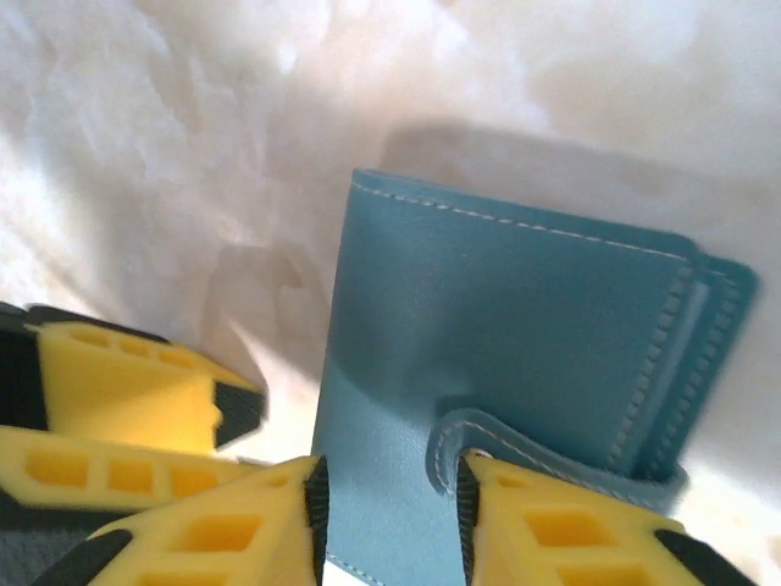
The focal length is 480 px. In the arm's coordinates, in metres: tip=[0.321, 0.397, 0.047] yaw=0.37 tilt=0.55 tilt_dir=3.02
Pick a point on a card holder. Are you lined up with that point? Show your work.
Card holder: pixel (549, 335)
Where the gripper would land: (420, 451)
Error right in the image ≈ 0.025 m
Error up in the image ≈ 0.029 m
Image right, in the arm's axes = (cos(yaw), sin(yaw)) = (cos(0.37), sin(0.37)) = (0.932, 0.362)
Image up, in the arm's axes = (-sin(yaw), cos(yaw)) = (-0.362, 0.932)
Move = error right × image right + error up × image up = 0.025 × (0.932, 0.362) + 0.029 × (-0.362, 0.932) = (0.013, 0.036) m
Target = tip + move = (0.321, 0.397) + (0.013, 0.036) = (0.334, 0.433) m
Distance to move = √(0.013² + 0.036²) = 0.038 m
Lined up (within 0.02 m)? 0.038 ≥ 0.02, so no
